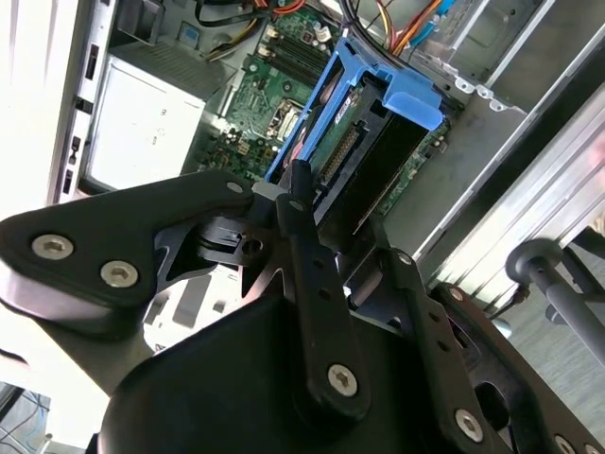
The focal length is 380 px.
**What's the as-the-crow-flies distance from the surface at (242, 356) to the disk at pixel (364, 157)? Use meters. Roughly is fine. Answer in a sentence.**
The Euclidean distance from the surface at (242, 356) to the disk at pixel (364, 157) measures 0.08 m.

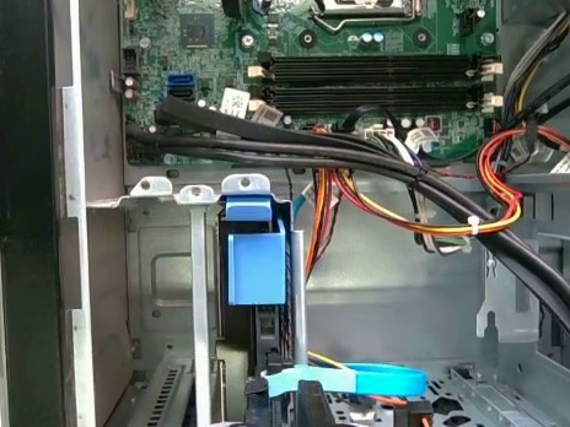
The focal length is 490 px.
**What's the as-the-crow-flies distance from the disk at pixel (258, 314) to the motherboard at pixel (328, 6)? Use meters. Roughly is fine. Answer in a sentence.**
The Euclidean distance from the disk at pixel (258, 314) to the motherboard at pixel (328, 6) measures 0.22 m.

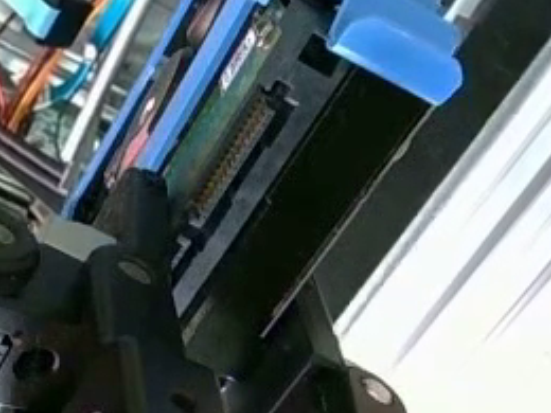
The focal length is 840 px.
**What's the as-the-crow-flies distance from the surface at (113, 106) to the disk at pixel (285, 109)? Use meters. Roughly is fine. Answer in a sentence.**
The Euclidean distance from the surface at (113, 106) to the disk at pixel (285, 109) measures 0.16 m.

